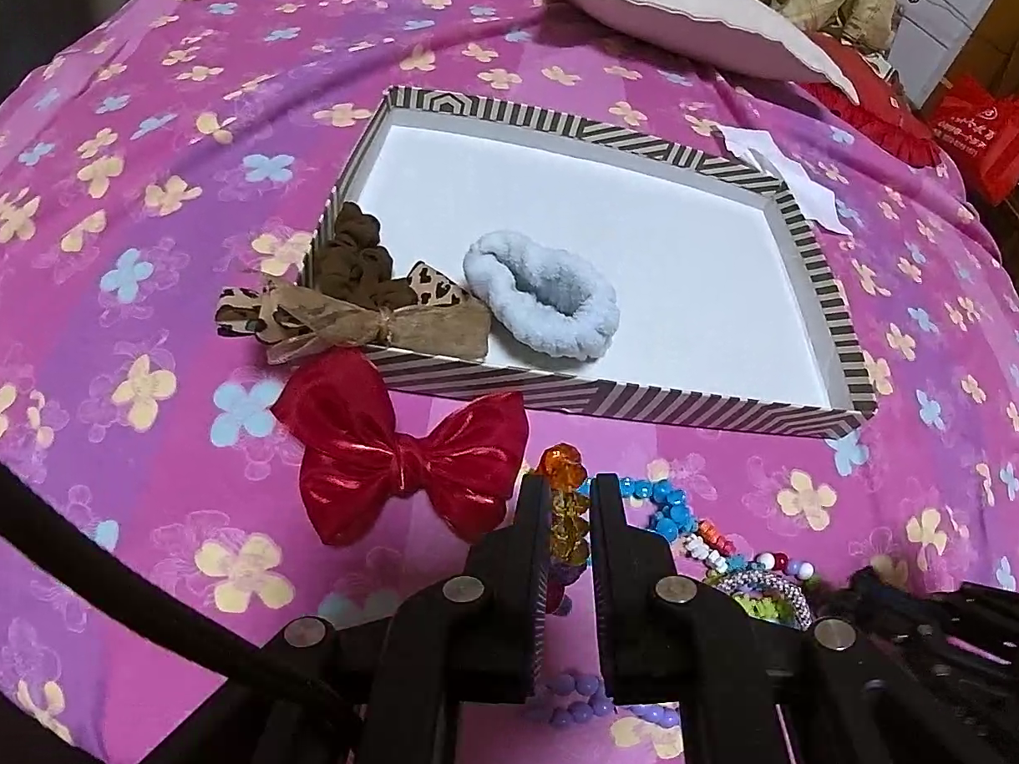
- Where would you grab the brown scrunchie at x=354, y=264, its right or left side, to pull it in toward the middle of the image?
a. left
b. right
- b
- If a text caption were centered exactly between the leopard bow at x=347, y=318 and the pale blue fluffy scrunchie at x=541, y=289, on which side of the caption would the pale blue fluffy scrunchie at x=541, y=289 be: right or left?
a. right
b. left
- a
